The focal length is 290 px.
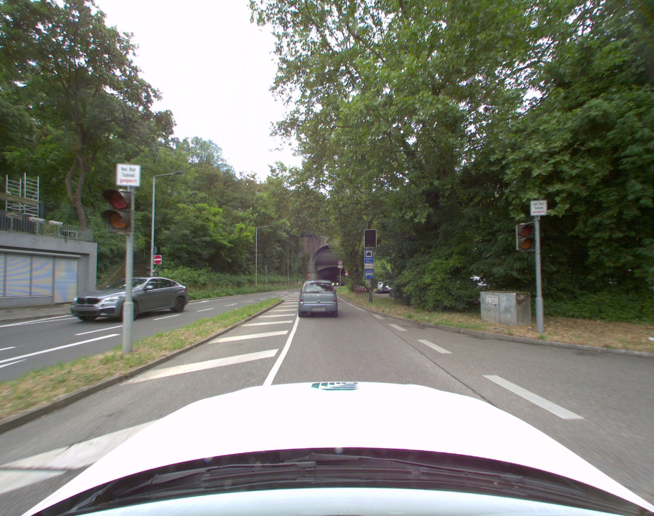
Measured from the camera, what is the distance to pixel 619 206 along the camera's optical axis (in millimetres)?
7210

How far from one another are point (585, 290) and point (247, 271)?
3458cm

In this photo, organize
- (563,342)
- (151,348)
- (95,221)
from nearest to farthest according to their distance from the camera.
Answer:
(151,348), (563,342), (95,221)

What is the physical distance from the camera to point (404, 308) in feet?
46.0

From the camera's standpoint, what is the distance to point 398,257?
16.7 metres

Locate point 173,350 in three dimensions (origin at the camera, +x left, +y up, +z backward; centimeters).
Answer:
(323, -193, -596)

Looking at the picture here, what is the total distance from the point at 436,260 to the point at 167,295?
1193 centimetres

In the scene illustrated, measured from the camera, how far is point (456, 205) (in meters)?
11.5

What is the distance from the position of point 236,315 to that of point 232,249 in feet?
80.6

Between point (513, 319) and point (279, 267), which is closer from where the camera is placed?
point (513, 319)

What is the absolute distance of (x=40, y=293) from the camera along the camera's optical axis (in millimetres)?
16013

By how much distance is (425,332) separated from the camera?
336 inches

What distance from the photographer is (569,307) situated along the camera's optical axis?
8.90m

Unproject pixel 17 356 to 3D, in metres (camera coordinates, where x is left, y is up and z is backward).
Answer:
(6.47, -2.04, -5.99)

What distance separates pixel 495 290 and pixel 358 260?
51.4 feet

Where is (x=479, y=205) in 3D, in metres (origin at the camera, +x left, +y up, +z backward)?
(-5.81, 1.97, -10.95)

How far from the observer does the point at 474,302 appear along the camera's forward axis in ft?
40.9

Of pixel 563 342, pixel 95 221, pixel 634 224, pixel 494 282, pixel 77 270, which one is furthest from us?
pixel 95 221

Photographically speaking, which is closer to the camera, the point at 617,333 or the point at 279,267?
the point at 617,333

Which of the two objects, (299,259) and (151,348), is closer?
(151,348)

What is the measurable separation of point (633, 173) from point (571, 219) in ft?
7.50

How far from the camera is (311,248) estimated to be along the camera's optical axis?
73.7 metres

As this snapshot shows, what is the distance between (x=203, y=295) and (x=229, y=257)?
8848 millimetres
